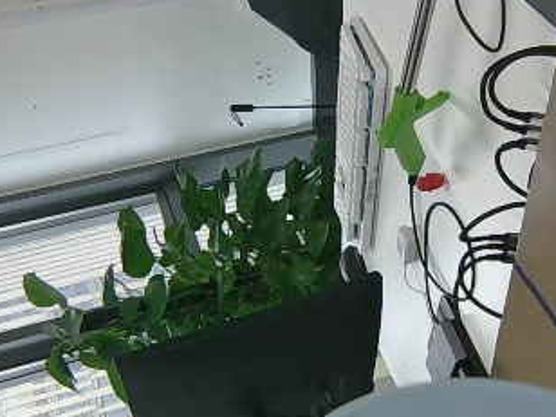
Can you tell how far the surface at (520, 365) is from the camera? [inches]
Roughly 31.5 inches
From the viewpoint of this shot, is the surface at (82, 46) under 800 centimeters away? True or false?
True
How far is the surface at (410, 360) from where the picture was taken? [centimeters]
Roughly 140.7 centimeters
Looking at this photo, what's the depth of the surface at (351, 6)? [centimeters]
Roughly 128.2 centimeters
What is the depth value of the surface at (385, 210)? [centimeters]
Roughly 136.3 centimeters
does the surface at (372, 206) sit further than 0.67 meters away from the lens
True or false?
True
